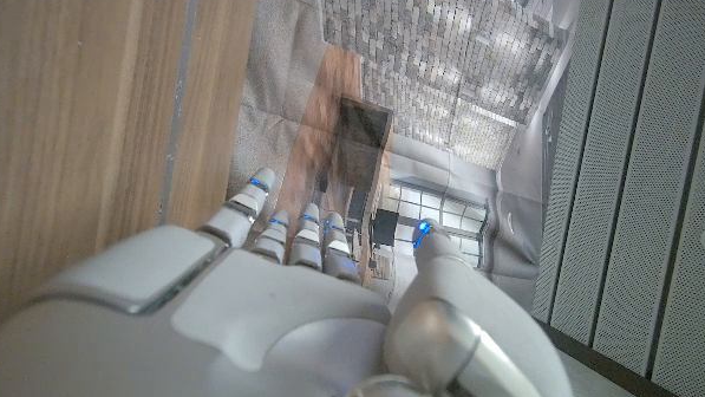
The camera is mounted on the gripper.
Find the distance between the surface at (495, 238) and the camera.
a) 69.2 cm
b) 141.1 cm
a) 69.2 cm
Work out whether the surface at (149, 195) or the surface at (246, 27) is the more distant one.
a) the surface at (149, 195)
b) the surface at (246, 27)
b) the surface at (246, 27)
Relative to the surface at (112, 226), how far back does the surface at (472, 49) sit?
a) 47.5 cm
b) 29.4 cm
a) 47.5 cm
Is the surface at (333, 183) nearer to the point the photo was taken from than the surface at (65, 189)?
a) No
b) Yes
a) No
The surface at (65, 189) to the surface at (149, 195), how far?
a) 15.9 cm
b) 8.9 cm
b) 8.9 cm
